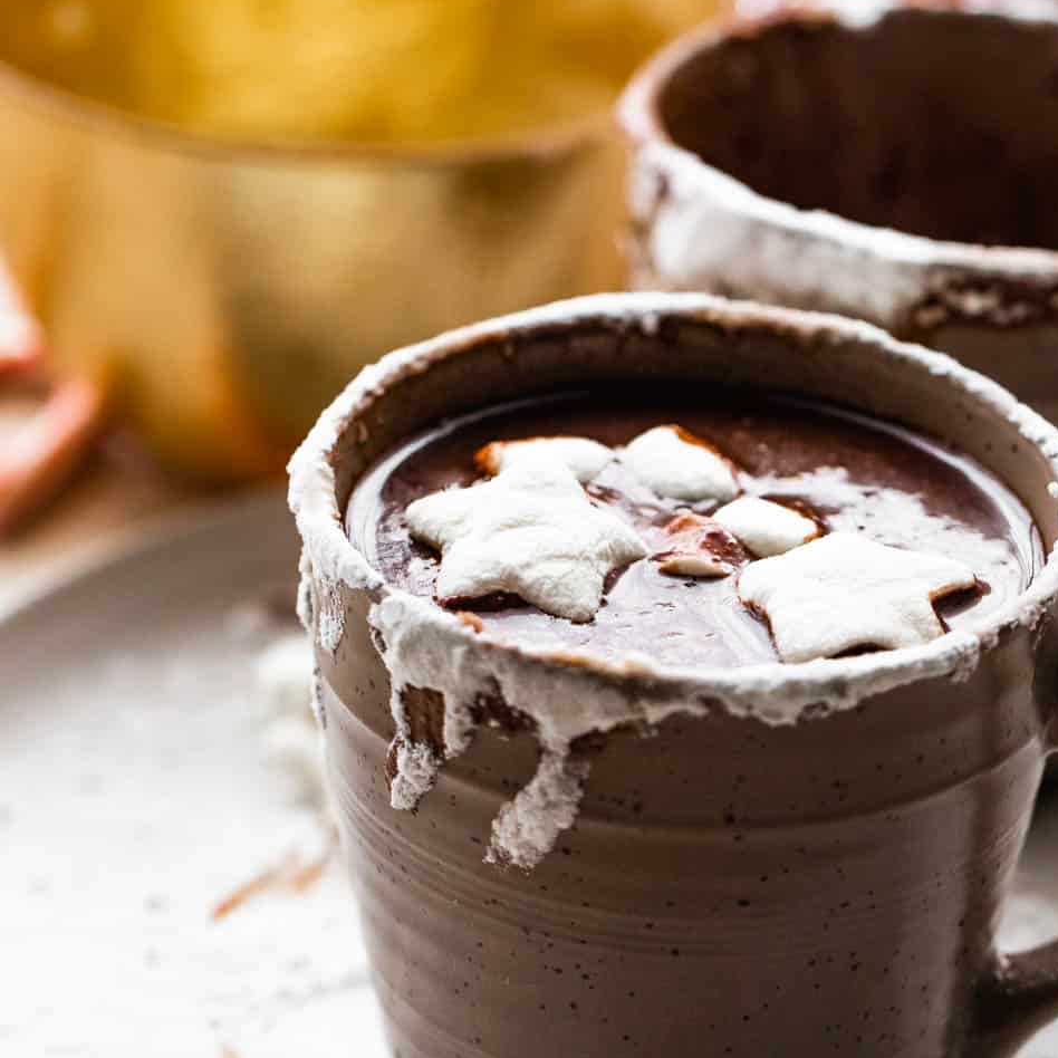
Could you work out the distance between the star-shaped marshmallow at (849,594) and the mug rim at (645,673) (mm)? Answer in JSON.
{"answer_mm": 34}
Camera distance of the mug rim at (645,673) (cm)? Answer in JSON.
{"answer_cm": 36.8}
